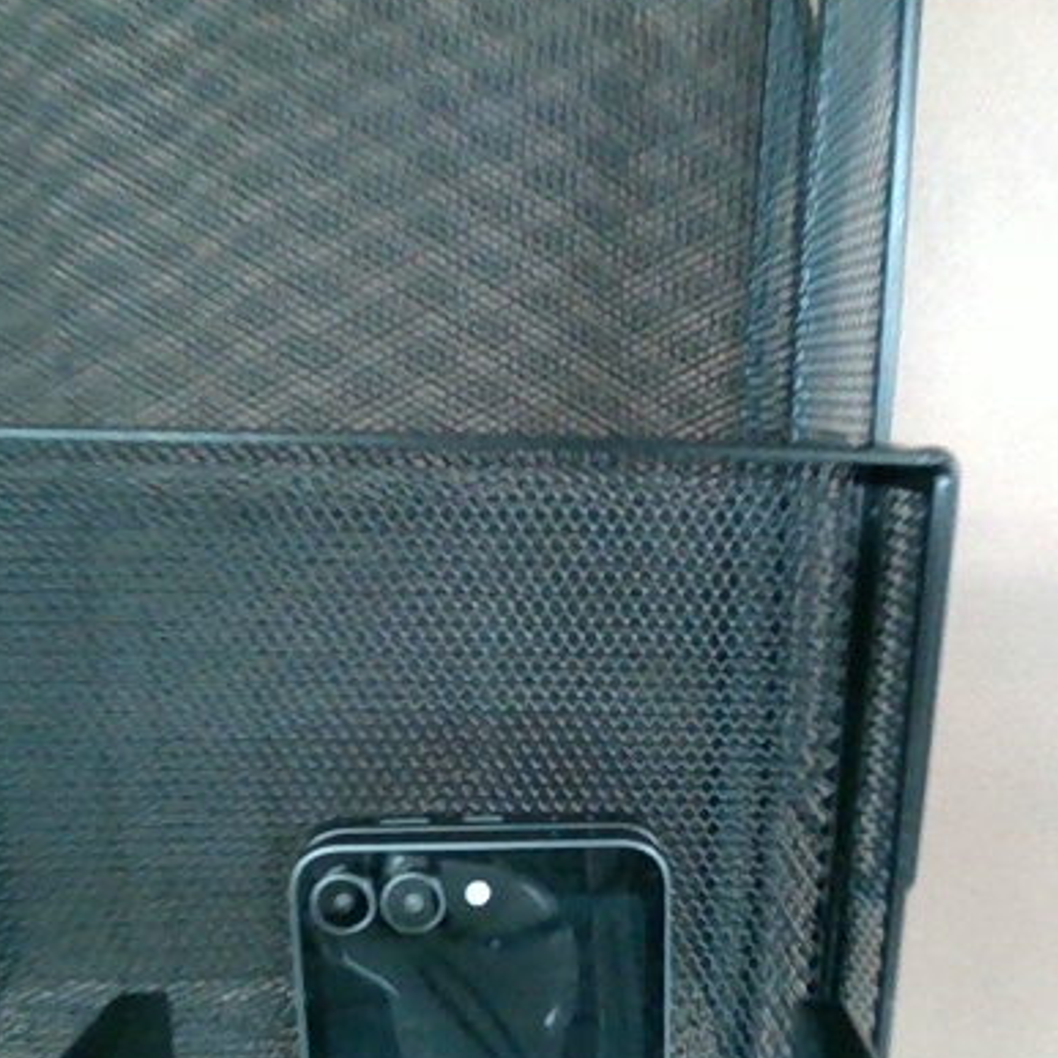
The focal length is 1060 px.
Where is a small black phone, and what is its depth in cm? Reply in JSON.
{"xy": [479, 958], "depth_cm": 19.5}
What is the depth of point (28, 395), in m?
0.30
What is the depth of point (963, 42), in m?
0.29
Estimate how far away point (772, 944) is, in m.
0.26
